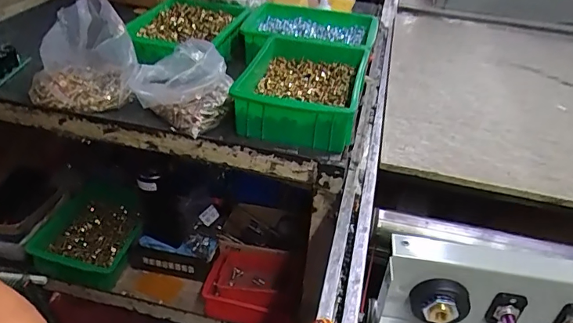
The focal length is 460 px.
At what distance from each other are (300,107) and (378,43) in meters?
0.472

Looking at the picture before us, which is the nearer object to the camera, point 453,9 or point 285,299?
point 285,299

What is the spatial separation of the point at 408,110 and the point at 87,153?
78.4cm

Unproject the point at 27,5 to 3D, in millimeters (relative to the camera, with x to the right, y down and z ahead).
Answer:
(-552, -332, 979)

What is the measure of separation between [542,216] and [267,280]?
49.4cm

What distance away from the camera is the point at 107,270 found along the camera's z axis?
35.59 inches

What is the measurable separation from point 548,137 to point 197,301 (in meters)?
0.681

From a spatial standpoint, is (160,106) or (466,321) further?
(160,106)

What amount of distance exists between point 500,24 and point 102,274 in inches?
39.66

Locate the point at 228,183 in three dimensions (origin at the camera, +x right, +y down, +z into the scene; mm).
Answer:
(-143, 56, 1145)

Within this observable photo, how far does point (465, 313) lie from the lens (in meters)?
0.387

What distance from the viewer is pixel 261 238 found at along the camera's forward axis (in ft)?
3.417

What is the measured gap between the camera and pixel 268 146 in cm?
64.2

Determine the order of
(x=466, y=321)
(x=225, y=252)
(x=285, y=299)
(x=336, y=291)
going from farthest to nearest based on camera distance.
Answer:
(x=225, y=252) → (x=285, y=299) → (x=336, y=291) → (x=466, y=321)

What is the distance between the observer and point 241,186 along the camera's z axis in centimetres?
113.3

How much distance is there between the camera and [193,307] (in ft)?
2.903

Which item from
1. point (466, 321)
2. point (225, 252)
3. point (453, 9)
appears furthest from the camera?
point (453, 9)

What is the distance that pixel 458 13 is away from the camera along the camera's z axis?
1062 mm

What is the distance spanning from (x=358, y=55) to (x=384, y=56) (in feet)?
0.886

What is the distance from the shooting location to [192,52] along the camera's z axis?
68.4 centimetres

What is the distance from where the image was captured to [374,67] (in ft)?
3.065

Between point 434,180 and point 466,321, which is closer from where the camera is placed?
point 466,321

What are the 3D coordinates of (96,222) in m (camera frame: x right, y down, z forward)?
(-0.423, 0.135, 1.024)
